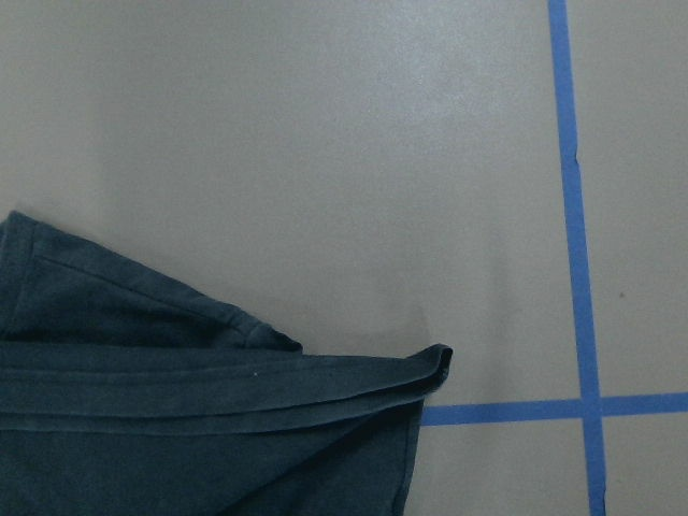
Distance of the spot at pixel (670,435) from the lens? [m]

Around 0.255 m.

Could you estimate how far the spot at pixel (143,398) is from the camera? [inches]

Around 10.2 in.

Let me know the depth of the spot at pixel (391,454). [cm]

Around 25.2 cm.

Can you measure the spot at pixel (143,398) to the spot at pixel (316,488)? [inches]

Around 4.0 in.

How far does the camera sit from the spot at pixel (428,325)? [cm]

Around 26.3 cm.

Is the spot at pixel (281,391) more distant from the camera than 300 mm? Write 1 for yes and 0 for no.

0

